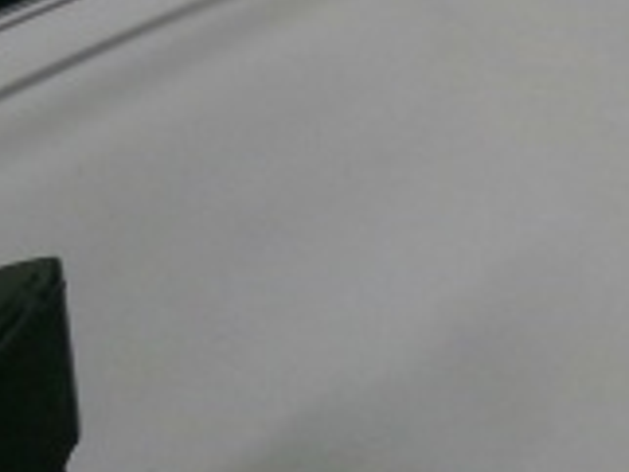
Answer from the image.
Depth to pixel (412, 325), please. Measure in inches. 6 inches.
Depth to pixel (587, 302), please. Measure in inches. 6 inches.
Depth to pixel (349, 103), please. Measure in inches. 8 inches.
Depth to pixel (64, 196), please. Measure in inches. 7 inches.
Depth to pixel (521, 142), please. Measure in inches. 7 inches.
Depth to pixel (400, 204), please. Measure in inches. 7 inches.
